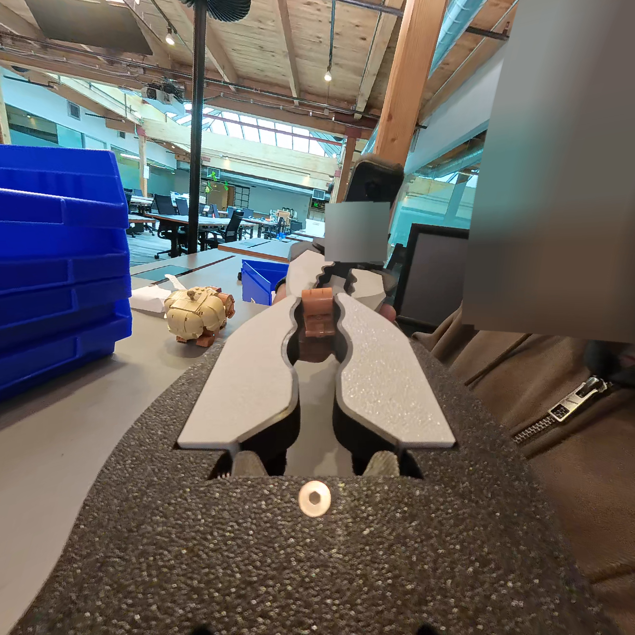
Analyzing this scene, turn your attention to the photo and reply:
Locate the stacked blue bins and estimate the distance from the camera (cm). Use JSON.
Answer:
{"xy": [62, 257], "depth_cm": 23.4}

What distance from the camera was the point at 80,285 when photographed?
25.6 centimetres

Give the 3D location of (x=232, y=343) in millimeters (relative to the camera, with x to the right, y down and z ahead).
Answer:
(-30, 9, 94)

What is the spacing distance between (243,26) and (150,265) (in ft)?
15.514

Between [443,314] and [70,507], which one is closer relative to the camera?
[70,507]

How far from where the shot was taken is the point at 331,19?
3.319m

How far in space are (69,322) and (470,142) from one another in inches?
201.63

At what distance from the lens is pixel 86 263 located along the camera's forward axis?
0.839ft

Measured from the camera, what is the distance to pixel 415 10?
130.2 centimetres

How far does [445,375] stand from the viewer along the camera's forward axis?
0.081m

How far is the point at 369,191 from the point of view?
23.8 centimetres

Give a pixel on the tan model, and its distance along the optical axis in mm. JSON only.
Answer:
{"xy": [195, 314], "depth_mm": 351}

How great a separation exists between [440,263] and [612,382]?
67.9 centimetres

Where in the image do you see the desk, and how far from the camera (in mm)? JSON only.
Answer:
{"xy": [68, 429], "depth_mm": 222}

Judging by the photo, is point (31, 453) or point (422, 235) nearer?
point (31, 453)

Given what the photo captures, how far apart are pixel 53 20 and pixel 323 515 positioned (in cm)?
97.5

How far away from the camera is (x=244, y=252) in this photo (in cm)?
176.6

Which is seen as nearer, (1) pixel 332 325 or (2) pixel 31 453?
(1) pixel 332 325

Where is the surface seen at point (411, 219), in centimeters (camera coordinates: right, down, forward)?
(171.0, -176.9, 482.4)

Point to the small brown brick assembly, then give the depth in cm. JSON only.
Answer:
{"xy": [317, 314], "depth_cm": 14.2}

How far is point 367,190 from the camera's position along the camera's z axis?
0.238 metres
